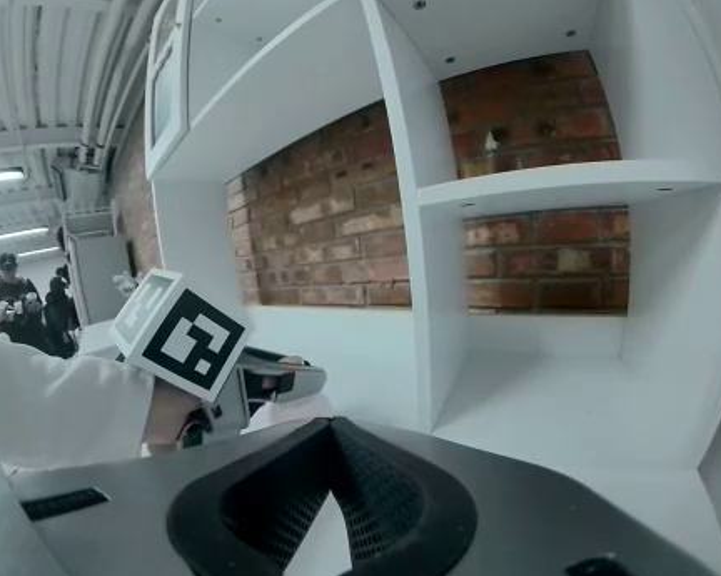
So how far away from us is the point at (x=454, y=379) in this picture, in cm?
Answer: The camera is 33.1 cm from the point at (x=454, y=379).
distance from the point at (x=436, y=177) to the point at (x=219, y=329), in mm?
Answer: Looks like 262 mm.
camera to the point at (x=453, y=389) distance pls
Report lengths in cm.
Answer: 31.9 cm, roughly.
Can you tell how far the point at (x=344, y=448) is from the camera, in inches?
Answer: Close to 3.5 in.
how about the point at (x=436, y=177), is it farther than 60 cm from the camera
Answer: no
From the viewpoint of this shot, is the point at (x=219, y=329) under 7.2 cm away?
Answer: no
